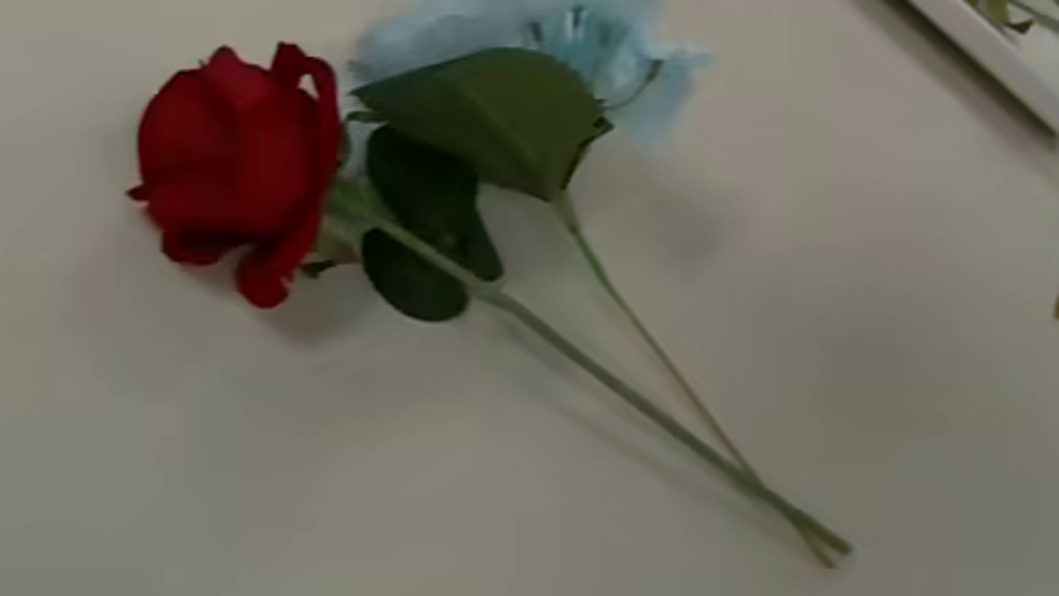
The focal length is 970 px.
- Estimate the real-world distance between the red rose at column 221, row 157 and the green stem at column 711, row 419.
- The actual distance between the red rose at column 221, row 157 and the green stem at column 711, row 419 is close to 223 mm.
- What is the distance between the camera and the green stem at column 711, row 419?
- From the look of it, the green stem at column 711, row 419 is 415 mm from the camera.
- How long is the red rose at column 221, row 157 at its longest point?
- End to end, the red rose at column 221, row 157 spans about 89 mm.
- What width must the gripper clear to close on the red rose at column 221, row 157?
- For the red rose at column 221, row 157, the width is 63 mm.
